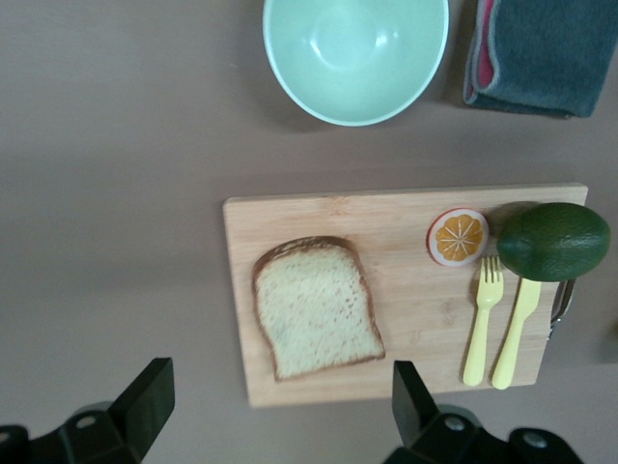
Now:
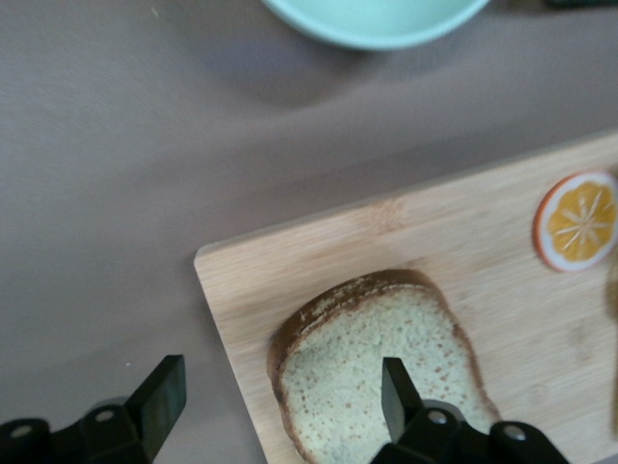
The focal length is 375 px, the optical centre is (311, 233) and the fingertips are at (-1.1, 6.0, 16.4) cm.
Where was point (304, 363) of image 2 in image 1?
[270, 275]
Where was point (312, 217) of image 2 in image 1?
[295, 196]
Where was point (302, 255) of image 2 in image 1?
[284, 216]
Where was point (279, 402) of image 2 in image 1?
[253, 294]
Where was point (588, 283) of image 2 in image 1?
[458, 276]
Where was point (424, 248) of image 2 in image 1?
[356, 229]
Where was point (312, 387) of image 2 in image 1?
[272, 289]
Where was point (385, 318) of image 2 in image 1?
[321, 262]
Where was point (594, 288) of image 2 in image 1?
[462, 280]
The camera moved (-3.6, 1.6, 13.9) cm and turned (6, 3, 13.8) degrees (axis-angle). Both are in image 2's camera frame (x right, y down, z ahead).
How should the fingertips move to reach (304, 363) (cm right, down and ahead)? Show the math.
In image 1: (270, 275)
Lens distortion: small
Corrected for the turn = (270, 275) rotated by (-6, -3, -13.8) degrees = (266, 327)
Shift in x = 266 - 304 = -38 px
Pixels from centre = 266 - 311 = -45 px
Depth = (focal length * move right - pixels from centre * move ahead) / shift = (375 * (-3.6) - (-45) * 13.9) / (-38) = (-1350 - (-625.5)) / (-38) = -724.5 / (-38) = 19.1 cm
Right of the camera = (x - centre x) * depth / focal length = (304 - 311) * 19.1 / 375 = -0.4 cm
Down from the camera = (y - centre y) * depth / focal length = (363 - 233) * 19.1 / 375 = 6.6 cm
From the fingertips = (right, down, depth) - fingertips = (-0.4, 6.6, 19.1) - (-1.1, 6.0, 16.4) = (0.7, 0.6, 2.7) cm
Would closing now pinch that exact spot? no
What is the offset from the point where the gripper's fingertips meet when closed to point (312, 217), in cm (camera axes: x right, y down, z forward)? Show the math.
In image 1: (295, 196)
Lens distortion: small
Corrected for the turn = (295, 196) rotated by (-6, -3, -13.8) degrees = (272, 242)
Shift in x = 272 - 312 = -40 px
Pixels from centre = 272 - 311 = -39 px
Depth = (focal length * move right - pixels from centre * move ahead) / shift = (375 * (-3.6) - (-39) * 13.9) / (-40) = (-1350 - (-542.1)) / (-40) = -807.9 / (-40) = 20.2 cm
Right of the camera = (x - centre x) * depth / focal length = (312 - 311) * 20.2 / 375 = 0.1 cm
Down from the camera = (y - centre y) * depth / focal length = (217 - 233) * 20.2 / 375 = -0.9 cm
From the fingertips = (right, down, depth) - fingertips = (0.1, -0.9, 20.2) - (-1.1, 6.0, 16.4) = (1.2, -6.9, 3.8) cm
Would closing now pinch that exact spot? no
